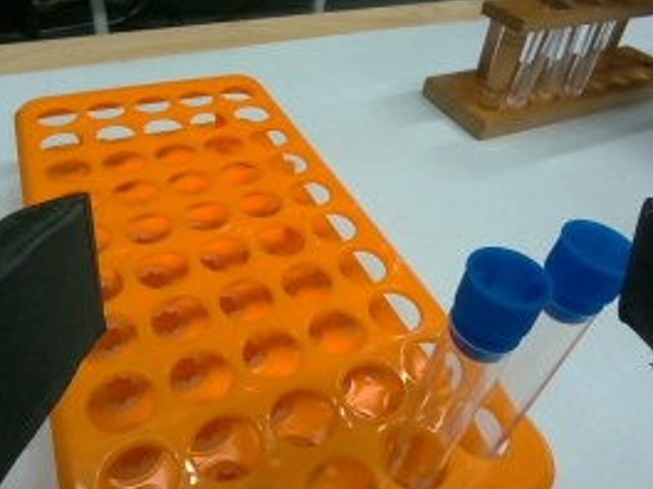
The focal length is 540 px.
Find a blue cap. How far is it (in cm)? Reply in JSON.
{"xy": [503, 292], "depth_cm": 10.4}
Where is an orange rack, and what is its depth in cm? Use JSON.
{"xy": [256, 361], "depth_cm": 17.0}
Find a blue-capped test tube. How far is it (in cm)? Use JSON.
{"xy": [542, 40], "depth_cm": 35.5}
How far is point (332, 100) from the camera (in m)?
0.393
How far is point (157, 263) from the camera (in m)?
0.190
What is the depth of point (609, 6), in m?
0.356
